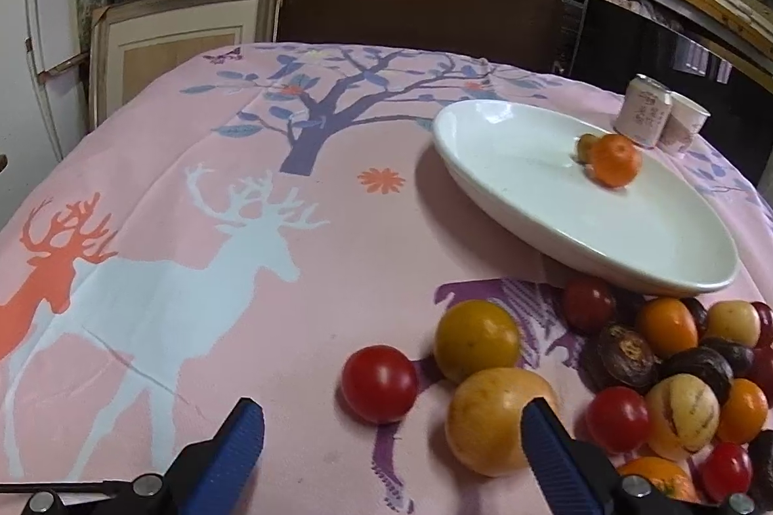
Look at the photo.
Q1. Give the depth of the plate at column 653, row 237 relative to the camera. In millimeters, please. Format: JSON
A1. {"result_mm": 264}

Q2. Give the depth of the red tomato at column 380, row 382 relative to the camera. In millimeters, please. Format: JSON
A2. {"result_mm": 145}

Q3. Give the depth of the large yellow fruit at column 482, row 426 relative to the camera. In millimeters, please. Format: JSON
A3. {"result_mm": 130}

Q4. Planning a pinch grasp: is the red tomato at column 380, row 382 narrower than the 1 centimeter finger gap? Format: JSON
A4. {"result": false}

